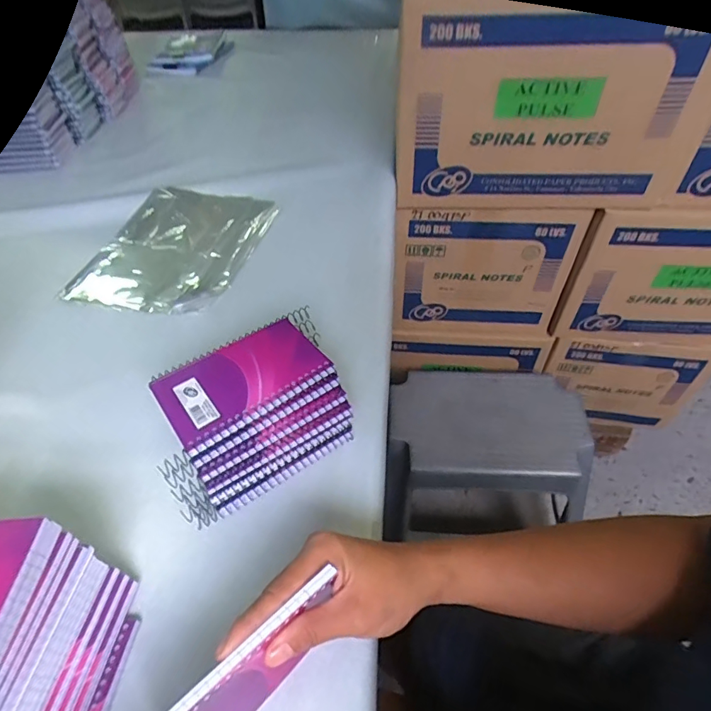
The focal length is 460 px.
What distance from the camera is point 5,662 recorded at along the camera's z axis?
0.811 feet

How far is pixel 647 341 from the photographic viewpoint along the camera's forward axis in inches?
36.53

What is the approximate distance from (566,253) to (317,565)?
732 millimetres

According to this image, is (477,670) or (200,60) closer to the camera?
(477,670)

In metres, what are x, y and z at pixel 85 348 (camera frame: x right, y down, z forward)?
(-0.308, -0.008, 0.525)

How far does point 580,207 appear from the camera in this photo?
2.422 ft

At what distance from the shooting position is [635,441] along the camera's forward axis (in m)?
1.260

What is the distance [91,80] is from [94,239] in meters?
0.471

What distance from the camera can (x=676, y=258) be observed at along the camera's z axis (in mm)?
779

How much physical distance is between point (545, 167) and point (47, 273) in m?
0.765

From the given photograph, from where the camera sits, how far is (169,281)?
1.896 ft

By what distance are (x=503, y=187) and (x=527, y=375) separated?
15.69 inches

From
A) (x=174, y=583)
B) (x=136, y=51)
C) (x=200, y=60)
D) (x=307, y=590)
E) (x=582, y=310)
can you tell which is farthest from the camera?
(x=136, y=51)

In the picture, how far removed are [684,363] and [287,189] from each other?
0.871 m

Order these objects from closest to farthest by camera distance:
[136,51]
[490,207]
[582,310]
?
[490,207] → [582,310] → [136,51]

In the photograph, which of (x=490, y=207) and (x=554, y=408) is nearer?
(x=490, y=207)

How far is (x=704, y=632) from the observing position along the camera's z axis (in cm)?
25.5

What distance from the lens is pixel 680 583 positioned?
11.09 inches

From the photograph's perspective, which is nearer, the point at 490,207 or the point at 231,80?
the point at 490,207

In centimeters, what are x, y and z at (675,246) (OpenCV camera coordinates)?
(53.2, -18.1, 76.7)

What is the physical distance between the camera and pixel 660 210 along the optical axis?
728 mm

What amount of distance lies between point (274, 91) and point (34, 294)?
3.150 ft

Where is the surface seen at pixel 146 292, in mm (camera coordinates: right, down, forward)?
(-257, -77, 567)
